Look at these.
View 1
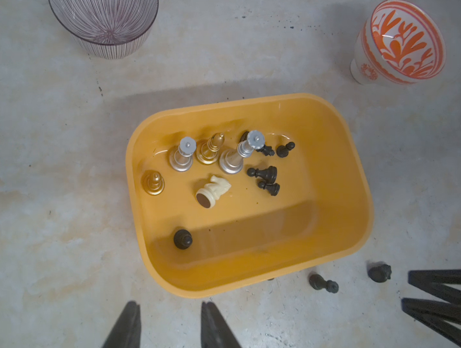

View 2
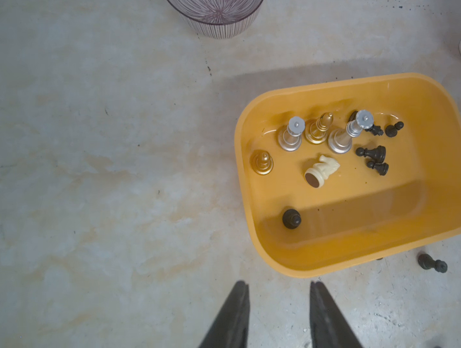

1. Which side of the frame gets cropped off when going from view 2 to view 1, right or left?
left
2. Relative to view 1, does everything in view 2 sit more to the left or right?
right
